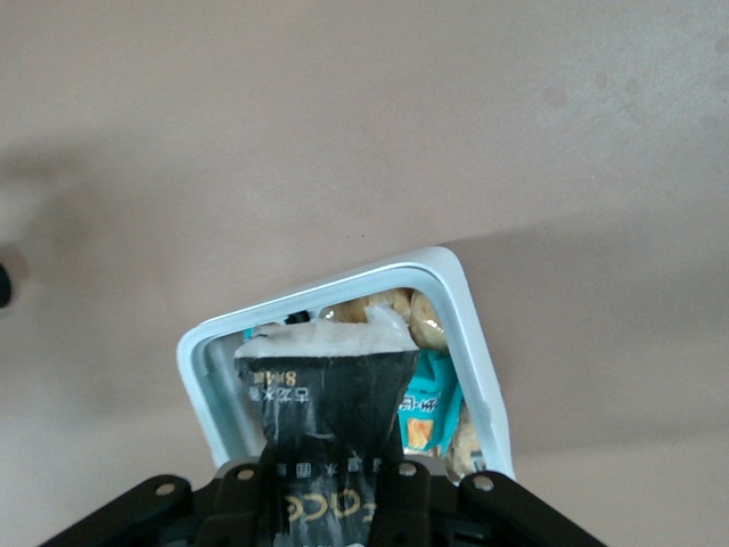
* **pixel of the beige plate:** Can't see any beige plate
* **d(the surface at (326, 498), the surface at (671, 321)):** 26.2 cm
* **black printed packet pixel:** (325, 416)
